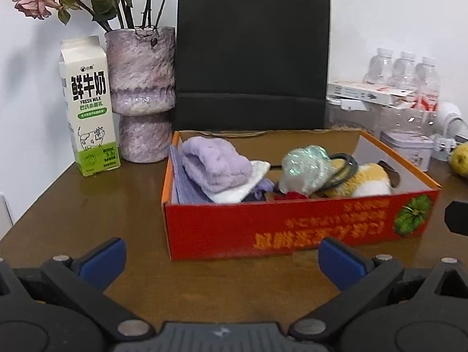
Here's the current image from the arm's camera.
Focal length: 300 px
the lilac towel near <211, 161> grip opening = 3.3 inches
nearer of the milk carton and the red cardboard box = the red cardboard box
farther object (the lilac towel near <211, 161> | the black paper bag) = the black paper bag
